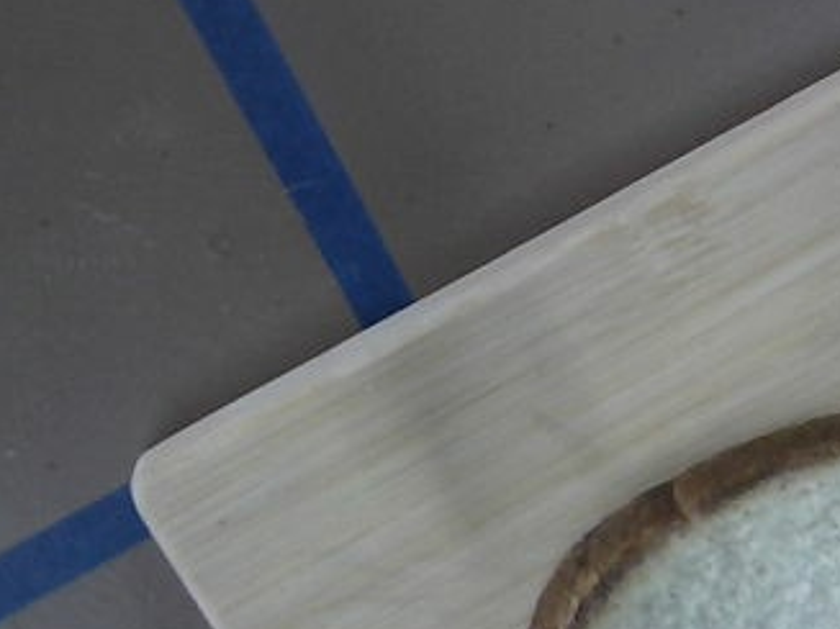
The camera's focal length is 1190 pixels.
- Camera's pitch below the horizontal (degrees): 79
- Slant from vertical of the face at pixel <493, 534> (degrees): 89
